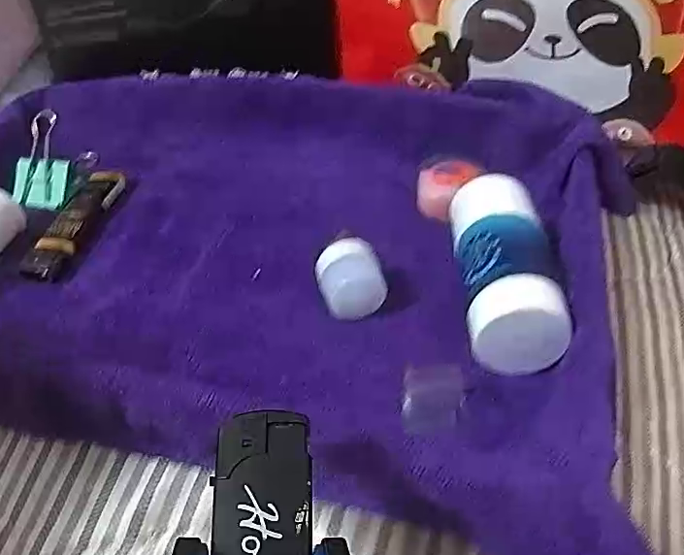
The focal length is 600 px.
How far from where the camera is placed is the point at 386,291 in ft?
0.736

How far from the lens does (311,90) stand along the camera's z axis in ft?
1.021

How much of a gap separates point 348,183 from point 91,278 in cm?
13.1

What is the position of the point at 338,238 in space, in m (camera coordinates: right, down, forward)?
(-0.002, -0.018, 0.266)

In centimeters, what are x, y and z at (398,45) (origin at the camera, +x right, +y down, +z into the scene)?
(3.3, -12.8, 31.1)

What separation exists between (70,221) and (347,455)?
19.4 cm

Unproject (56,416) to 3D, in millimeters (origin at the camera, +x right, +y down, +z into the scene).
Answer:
(-99, 46, 187)

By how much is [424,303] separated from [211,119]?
0.172 metres

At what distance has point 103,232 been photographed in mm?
281

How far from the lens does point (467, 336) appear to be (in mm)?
223

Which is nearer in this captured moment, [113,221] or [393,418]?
[393,418]

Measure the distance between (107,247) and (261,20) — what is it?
170mm

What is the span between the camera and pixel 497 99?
0.292 m

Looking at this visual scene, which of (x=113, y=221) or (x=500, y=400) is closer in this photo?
(x=500, y=400)

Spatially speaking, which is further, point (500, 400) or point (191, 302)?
point (191, 302)

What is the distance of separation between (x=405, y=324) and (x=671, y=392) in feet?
0.367

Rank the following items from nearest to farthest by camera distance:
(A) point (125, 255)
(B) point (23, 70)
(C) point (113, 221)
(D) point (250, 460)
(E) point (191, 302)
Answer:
(D) point (250, 460) → (E) point (191, 302) → (A) point (125, 255) → (C) point (113, 221) → (B) point (23, 70)

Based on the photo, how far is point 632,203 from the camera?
0.282 metres

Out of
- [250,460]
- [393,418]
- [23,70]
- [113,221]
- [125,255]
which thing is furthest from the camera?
[23,70]

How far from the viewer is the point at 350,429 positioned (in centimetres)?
15.8

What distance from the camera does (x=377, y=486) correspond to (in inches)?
6.25

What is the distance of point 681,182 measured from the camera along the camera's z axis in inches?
11.04

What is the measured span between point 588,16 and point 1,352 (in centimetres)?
30.4
